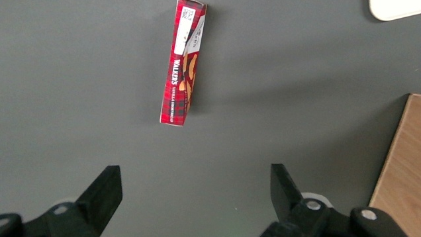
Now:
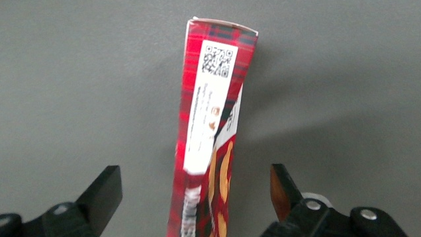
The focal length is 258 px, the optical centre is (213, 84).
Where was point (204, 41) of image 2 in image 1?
[183, 7]
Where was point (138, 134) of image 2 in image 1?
[150, 49]
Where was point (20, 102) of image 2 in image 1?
[87, 29]
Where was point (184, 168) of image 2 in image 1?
[173, 53]
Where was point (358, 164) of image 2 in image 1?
[257, 69]
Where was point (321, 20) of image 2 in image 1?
out of view
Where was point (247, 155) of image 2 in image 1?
[204, 62]
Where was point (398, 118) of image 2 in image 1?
[276, 48]
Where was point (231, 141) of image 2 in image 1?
[196, 54]
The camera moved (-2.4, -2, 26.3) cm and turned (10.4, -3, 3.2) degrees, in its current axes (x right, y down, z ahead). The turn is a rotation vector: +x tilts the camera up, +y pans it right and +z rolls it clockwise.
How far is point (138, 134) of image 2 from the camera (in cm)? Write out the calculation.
Same point in image 1: (150, 49)
Lens distortion: small
Without the rotation = (150, 49) rotated by (-10.4, 3, -3.2) degrees = (164, 99)
Disparity in y = 99 − 134 = -35 px
Pixels from centre = 99 − 84 = 15 px
Depth = (focal length × move down − pixels from centre × move ahead) / disparity = (258 × (-2) − 15 × 26.3) / (-35) = (-516 − 394.5) / (-35) = -910.5 / (-35) = 26.0 cm
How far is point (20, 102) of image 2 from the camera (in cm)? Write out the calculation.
Same point in image 1: (87, 29)
Lens distortion: small
Without the rotation = (87, 29) rotated by (-10.4, 3, -3.2) degrees = (104, 84)
Disparity in x = 104 − 20 = 84 px
Pixels from centre = 104 − 213 = -109 px
Depth = (focal length × move right − pixels from centre × move ahead) / disparity = (258 × (-2.4) − (-109) × 26.3) / 84 = (-619.2 − (-2866.7)) / 84 = 2247.5 / 84 = 26.8 cm
